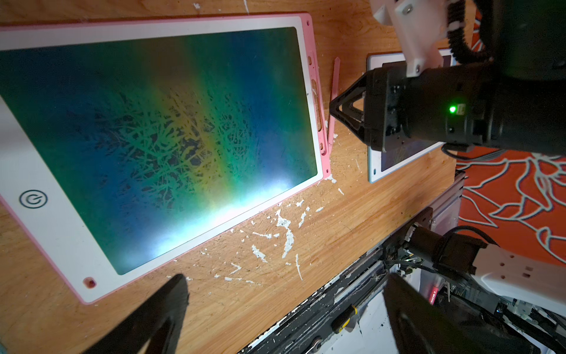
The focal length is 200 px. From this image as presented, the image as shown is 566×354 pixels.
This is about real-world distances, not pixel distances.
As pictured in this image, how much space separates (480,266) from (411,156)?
211 mm

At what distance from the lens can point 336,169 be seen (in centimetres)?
30.1

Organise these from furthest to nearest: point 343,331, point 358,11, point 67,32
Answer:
point 343,331 > point 358,11 > point 67,32

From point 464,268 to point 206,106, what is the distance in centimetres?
48.9

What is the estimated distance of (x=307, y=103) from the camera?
24.6 centimetres

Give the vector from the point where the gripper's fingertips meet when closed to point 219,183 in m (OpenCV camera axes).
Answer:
(-0.068, -0.039, 0.113)

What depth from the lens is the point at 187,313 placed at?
222mm

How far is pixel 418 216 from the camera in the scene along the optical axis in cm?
48.2

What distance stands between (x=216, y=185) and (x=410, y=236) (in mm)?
452

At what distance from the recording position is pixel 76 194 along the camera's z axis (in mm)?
151

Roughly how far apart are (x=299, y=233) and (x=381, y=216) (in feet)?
0.67

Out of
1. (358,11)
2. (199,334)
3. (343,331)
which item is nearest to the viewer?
(199,334)

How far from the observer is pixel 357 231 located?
1.196 ft

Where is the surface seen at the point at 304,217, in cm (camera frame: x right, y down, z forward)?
(2.8, 6.1, 28.6)

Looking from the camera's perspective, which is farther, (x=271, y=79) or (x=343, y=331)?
(x=343, y=331)

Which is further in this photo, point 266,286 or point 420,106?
point 266,286

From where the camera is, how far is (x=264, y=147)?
227 mm

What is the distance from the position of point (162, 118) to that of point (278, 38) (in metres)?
0.14

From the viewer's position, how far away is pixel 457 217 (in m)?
0.64

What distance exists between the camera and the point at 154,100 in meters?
0.17

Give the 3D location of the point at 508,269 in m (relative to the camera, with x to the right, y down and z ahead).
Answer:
(0.363, 0.147, 0.320)

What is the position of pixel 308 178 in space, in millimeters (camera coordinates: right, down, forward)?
(33, 8, 273)

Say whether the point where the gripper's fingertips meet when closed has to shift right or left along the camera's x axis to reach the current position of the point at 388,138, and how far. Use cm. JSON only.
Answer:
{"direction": "right", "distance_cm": 9.8}

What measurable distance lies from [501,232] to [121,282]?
0.87m

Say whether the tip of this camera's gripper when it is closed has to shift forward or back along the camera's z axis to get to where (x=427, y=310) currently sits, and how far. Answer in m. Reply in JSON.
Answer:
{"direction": "back", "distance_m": 0.025}

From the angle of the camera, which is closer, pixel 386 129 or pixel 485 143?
pixel 485 143

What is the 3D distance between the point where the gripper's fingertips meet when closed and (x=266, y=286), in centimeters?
20.7
